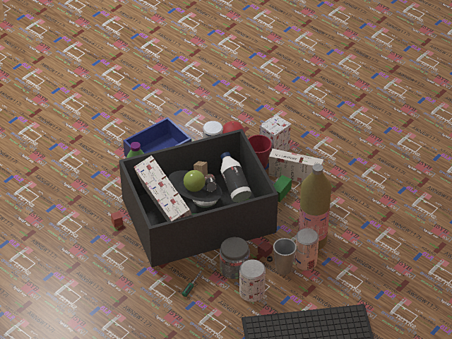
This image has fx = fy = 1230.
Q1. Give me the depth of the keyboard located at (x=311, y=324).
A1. 3.48 m.

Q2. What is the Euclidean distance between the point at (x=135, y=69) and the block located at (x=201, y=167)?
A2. 0.69 m.

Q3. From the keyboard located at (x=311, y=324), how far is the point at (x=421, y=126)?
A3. 0.93 m.

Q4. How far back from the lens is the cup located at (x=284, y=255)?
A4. 3.56 m.

